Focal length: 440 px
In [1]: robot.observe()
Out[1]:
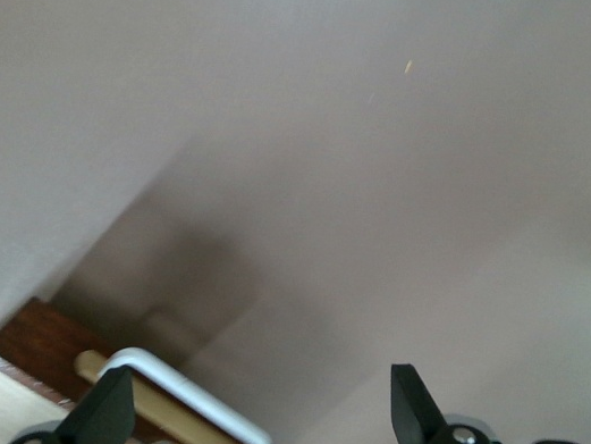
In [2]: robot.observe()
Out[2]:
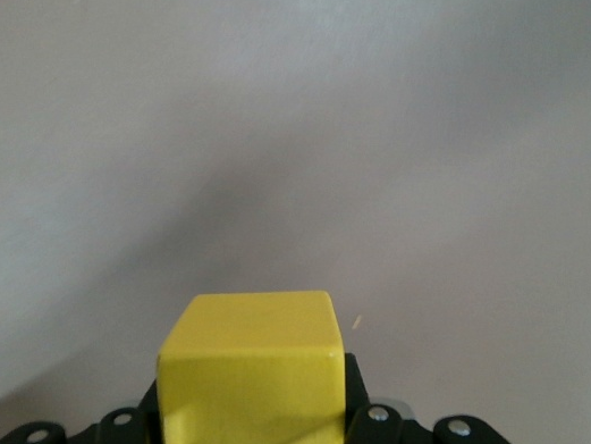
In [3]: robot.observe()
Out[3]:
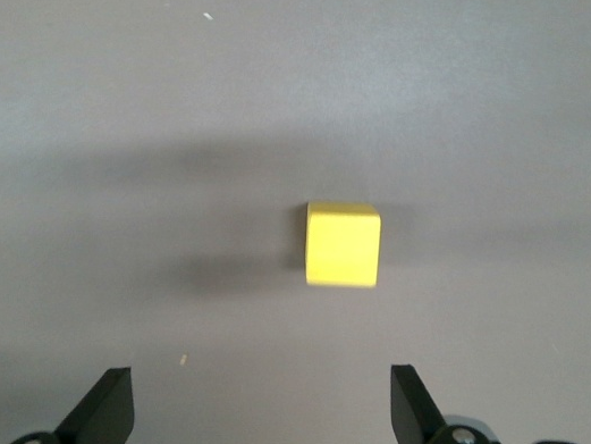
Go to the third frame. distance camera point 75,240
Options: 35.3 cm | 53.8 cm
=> 35.3 cm
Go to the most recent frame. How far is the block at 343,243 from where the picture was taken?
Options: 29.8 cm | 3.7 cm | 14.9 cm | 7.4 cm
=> 29.8 cm
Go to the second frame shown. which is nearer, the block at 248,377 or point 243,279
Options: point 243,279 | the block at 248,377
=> the block at 248,377
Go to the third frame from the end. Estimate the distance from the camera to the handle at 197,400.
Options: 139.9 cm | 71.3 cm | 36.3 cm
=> 36.3 cm
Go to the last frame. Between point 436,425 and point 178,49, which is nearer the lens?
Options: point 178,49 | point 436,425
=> point 436,425
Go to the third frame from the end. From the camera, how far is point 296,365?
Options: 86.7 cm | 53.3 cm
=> 53.3 cm
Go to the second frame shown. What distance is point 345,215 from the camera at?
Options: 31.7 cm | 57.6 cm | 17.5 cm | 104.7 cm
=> 31.7 cm
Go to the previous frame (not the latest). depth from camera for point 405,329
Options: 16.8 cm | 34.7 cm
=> 34.7 cm
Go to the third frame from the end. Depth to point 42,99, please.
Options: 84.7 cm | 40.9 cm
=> 40.9 cm
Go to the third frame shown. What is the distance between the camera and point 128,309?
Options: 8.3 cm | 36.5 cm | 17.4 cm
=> 36.5 cm
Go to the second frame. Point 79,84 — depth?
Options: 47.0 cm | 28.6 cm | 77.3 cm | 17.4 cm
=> 28.6 cm
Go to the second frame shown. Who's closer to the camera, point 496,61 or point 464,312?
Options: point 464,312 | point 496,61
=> point 496,61
